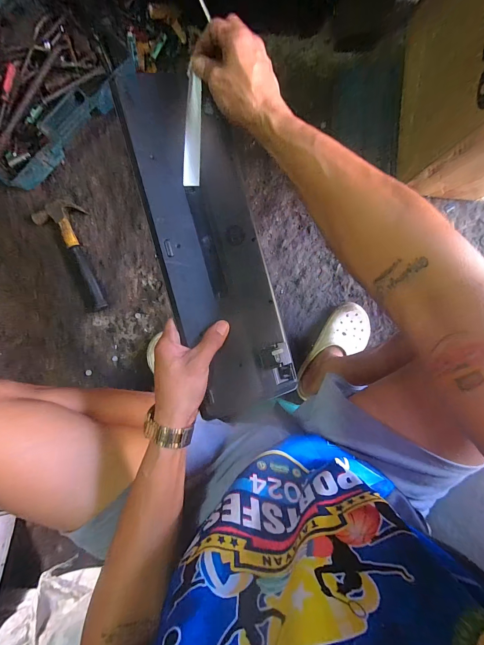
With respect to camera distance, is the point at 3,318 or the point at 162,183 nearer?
the point at 162,183

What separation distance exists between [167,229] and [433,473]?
1.439 ft

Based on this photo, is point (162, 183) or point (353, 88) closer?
point (162, 183)

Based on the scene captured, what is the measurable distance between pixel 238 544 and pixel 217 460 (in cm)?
17.9

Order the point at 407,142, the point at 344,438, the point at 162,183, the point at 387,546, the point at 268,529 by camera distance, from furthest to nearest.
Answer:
the point at 407,142 > the point at 344,438 > the point at 162,183 > the point at 268,529 > the point at 387,546

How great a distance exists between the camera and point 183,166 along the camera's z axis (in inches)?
13.87

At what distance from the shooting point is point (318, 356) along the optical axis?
665 mm

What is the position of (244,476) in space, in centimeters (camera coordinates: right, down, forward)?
(0.3, 19.1, 36.0)

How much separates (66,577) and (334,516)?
2.247ft

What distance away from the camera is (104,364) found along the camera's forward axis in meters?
0.752

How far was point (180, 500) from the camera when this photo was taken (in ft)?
1.092

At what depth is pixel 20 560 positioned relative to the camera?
0.647 m

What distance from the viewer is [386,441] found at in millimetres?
392

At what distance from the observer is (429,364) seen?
9.23 inches

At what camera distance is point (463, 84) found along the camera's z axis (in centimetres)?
50.8

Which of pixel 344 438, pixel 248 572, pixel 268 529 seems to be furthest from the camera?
pixel 344 438

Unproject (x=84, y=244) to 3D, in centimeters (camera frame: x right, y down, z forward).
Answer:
(-39.5, -19.5, 73.0)

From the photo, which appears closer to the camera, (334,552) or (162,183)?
(334,552)

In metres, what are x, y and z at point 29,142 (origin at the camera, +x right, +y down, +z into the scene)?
(-0.496, -0.421, 0.679)

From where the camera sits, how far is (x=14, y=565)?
63.1 cm

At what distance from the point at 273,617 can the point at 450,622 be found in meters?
0.122

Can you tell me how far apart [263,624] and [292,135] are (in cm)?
41.2

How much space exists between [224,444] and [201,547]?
209mm
